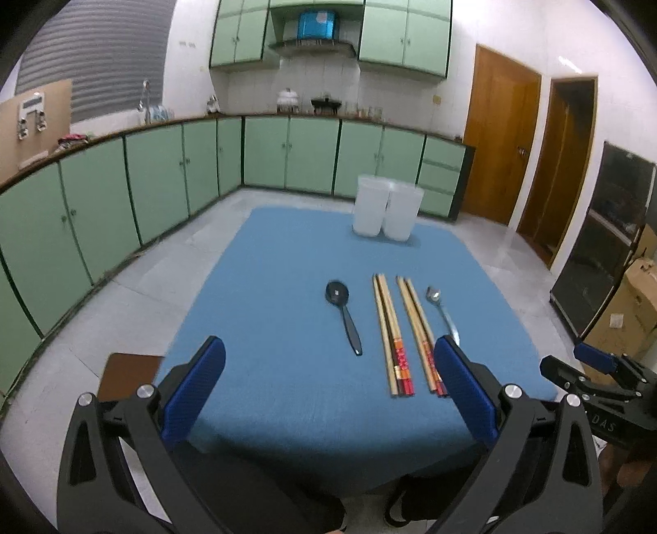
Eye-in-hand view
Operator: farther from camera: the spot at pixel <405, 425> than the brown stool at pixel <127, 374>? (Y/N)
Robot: N
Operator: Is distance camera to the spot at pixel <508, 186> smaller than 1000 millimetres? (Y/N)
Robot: N
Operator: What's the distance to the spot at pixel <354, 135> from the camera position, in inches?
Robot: 77.0 inches
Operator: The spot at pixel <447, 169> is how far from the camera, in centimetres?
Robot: 193.1 centimetres
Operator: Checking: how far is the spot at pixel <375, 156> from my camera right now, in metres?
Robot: 2.026 metres
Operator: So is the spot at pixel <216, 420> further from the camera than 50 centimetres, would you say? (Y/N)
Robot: N
